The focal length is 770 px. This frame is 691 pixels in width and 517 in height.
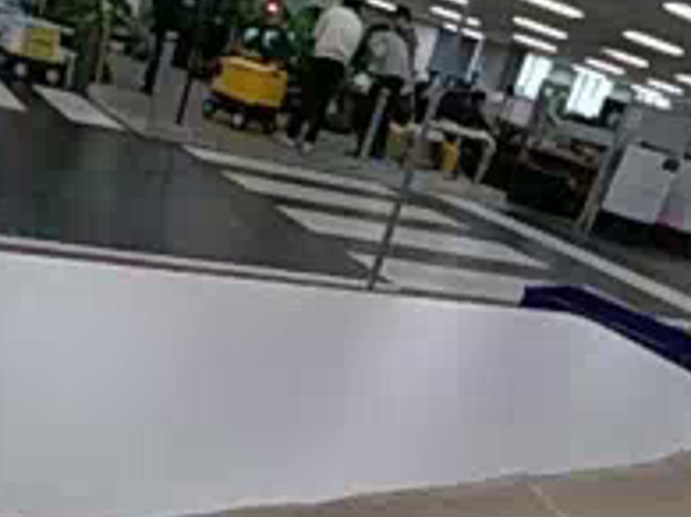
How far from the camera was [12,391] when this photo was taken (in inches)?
17.60

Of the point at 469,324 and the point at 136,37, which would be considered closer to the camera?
the point at 469,324

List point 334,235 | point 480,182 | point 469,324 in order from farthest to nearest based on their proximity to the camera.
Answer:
point 480,182
point 334,235
point 469,324

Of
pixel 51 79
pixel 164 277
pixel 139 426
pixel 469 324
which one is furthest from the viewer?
pixel 51 79

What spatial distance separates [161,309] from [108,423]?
0.214 meters

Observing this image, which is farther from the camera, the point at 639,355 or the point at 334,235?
the point at 334,235

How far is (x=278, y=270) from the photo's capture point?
3.969 meters

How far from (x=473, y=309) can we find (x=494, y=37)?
6726 millimetres

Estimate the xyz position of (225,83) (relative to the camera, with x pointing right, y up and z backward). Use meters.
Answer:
(-1.098, 1.583, -6.896)

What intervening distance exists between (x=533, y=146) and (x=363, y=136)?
154.3 centimetres

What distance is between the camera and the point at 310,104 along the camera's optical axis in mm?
6986

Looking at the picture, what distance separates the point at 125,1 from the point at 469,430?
6.873 metres

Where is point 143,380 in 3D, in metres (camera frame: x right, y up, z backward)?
(-0.141, -0.086, -0.522)

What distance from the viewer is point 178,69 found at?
6.950 metres

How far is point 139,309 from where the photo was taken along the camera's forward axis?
0.643 m

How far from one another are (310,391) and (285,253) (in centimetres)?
373.8

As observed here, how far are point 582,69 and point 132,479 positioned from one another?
7538 mm

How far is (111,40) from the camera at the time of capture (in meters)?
6.863

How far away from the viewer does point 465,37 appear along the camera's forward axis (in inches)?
281.85

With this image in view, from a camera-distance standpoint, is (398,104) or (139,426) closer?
(139,426)

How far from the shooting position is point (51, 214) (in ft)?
12.127

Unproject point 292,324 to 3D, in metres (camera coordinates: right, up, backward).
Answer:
(-0.053, -0.063, -0.735)

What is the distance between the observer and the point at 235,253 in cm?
401.7
